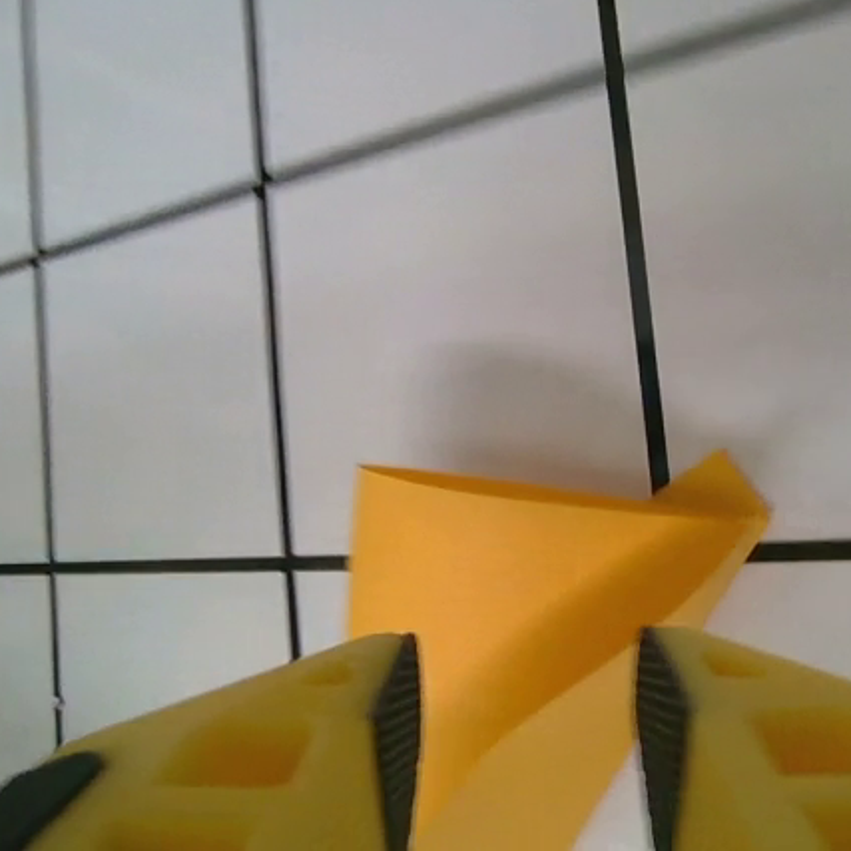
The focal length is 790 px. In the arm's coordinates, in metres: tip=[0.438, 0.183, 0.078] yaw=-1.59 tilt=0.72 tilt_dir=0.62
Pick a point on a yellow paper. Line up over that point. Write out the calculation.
Yellow paper: pixel (527, 586)
Where the gripper would land: (671, 593)
Gap right in the picture ≈ -0.025 m
Gap up in the picture ≈ 0.002 m
Picture right, in the arm's axes = (cos(yaw), sin(yaw)) = (cos(-1.59), sin(-1.59)) = (-0.019, -1.000)
Picture up, in the arm's axes = (-sin(yaw), cos(yaw)) = (1.000, -0.019)
Move = gap right × picture right + gap up × picture up = -0.025 × (-0.019, -1.000) + 0.002 × (1.000, -0.019) = (0.002, 0.025) m
New position = tip + move = (0.438, 0.183) + (0.002, 0.025) = (0.440, 0.208) m
Length of the move = √(0.002² + 0.025²) = 0.025 m
Lined up already (within 0.02 m)? 0.025 ≥ 0.02, so no
